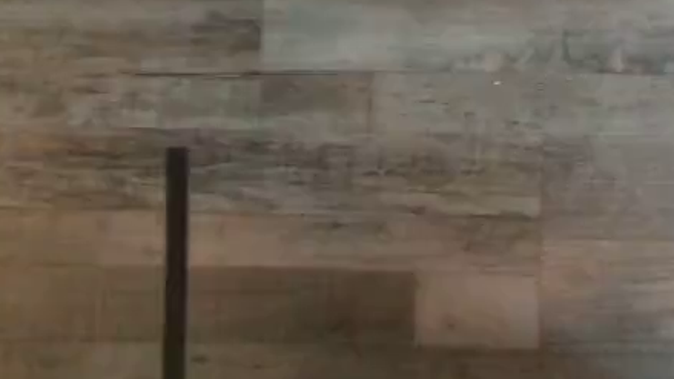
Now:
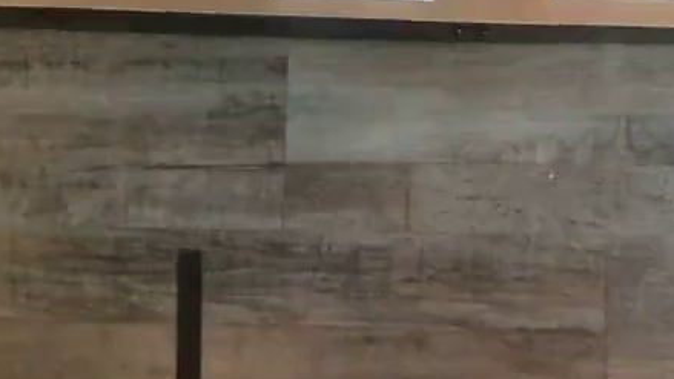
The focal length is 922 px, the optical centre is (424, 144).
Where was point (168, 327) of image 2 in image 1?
[157, 215]
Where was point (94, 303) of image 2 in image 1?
[93, 193]
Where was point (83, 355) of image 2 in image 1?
[84, 239]
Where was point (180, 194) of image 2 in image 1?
[168, 98]
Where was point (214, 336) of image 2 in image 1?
[200, 223]
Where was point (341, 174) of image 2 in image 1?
[311, 81]
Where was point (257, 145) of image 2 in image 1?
[236, 55]
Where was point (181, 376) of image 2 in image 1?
[172, 257]
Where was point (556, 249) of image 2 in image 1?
[500, 146]
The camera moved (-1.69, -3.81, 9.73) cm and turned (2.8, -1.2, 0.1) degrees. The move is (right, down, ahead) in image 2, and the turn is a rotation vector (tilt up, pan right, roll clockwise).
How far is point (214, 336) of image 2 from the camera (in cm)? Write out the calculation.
Match in image 1: (200, 223)
Lens distortion: small
With the camera's turn undone = (200, 223) rotated by (-2.8, 1.2, -0.1) degrees = (219, 268)
Disparity in y = 268 − 336 = -68 px
Pixels from centre = 268 − 144 = 124 px
Depth = (focal length × move down − pixels from centre × move ahead) / disparity = (922 × (-3.81) − 124 × 9.73) / (-68) = (-3512.82 − 1206.52) / (-68) = -4719.34 / (-68) = 69.4 cm
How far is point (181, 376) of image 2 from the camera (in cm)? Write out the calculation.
Match in image 1: (172, 257)
Lens distortion: small
With the camera's turn undone = (172, 257) rotated by (-2.8, 1.2, -0.1) degrees = (191, 303)
Disparity in y = 303 − 376 = -73 px
Pixels from centre = 303 − 144 = 159 px
Depth = (focal length × move down − pixels from centre × move ahead) / disparity = (922 × (-3.81) − 159 × 9.73) / (-73) = (-3512.82 − 1547.07) / (-73) = -5059.89 / (-73) = 69.3 cm
